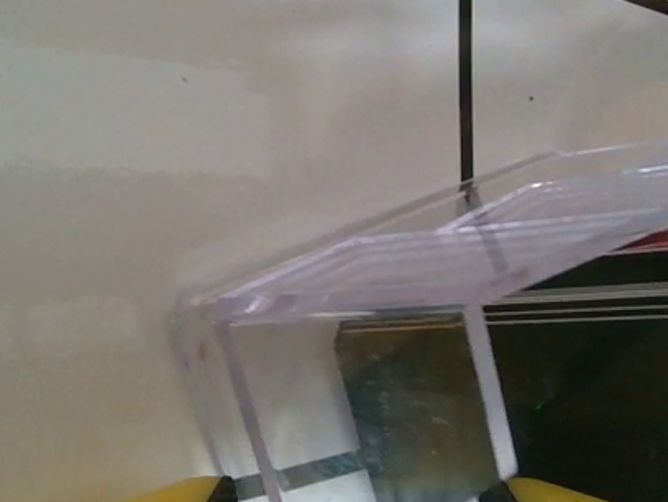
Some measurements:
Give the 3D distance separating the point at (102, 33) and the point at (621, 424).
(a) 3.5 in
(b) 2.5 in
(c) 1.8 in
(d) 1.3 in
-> a
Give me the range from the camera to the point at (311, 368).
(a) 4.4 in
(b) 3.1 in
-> a
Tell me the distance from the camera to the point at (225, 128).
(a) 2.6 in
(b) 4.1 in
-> b
